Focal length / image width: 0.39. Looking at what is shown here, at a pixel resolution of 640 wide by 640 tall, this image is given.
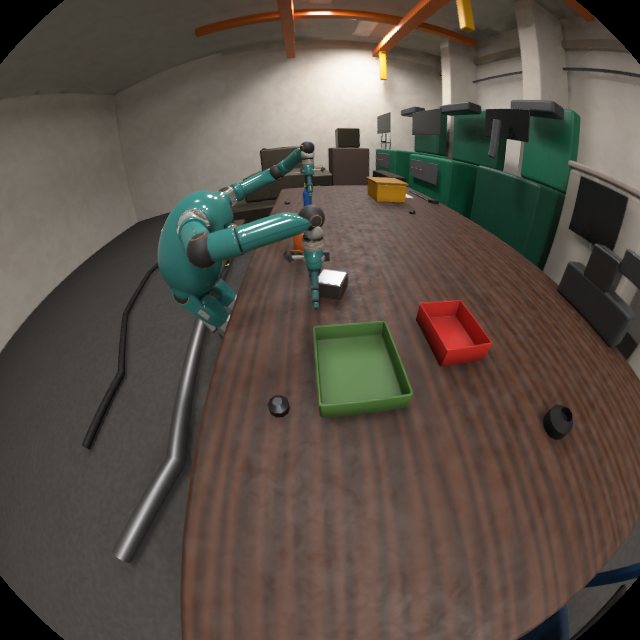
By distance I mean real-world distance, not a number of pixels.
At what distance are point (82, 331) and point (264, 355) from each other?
10.361 ft

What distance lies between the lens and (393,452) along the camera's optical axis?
0.389 metres

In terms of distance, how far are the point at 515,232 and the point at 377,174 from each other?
11.745 feet

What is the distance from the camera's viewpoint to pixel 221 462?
0.381 metres

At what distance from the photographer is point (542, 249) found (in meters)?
2.016

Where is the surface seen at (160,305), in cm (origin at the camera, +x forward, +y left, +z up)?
(232.7, 175.8, 16.0)

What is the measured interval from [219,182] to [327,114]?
385.7cm

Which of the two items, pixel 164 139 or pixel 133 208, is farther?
pixel 133 208

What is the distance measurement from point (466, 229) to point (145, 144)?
29.767ft

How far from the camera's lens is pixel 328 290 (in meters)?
0.741

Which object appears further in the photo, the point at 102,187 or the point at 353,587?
the point at 102,187

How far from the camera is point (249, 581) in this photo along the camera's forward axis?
0.213 meters

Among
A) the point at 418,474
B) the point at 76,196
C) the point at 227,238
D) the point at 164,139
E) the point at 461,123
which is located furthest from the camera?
the point at 164,139

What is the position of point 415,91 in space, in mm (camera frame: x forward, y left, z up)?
(4766, -2883, 6897)

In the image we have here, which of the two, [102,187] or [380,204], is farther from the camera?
[102,187]

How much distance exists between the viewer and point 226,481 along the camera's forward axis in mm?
352

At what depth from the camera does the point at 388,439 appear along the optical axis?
0.410 meters

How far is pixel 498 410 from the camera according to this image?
1.376ft

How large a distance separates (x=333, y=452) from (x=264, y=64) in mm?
8464

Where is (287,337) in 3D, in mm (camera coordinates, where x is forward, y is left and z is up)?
(637, 84, -45)

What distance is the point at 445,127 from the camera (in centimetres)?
390.7

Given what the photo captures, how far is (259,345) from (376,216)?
4.010 ft

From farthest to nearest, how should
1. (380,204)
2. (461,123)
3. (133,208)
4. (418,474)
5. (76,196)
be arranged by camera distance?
(133,208), (76,196), (461,123), (380,204), (418,474)
